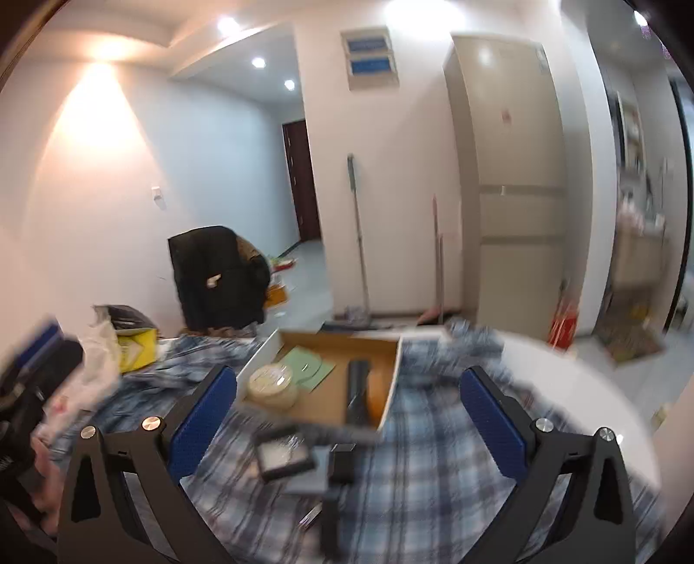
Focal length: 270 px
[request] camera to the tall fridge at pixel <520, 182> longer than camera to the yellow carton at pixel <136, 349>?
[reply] Yes.
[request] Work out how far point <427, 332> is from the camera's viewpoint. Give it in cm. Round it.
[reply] 53cm.
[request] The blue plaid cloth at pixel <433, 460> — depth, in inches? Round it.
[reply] 10in.
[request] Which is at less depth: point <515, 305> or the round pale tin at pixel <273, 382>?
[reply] The round pale tin at pixel <273, 382>.
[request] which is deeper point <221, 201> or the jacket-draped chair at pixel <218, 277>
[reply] Point <221, 201>.
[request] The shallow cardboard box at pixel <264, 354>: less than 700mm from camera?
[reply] Yes.
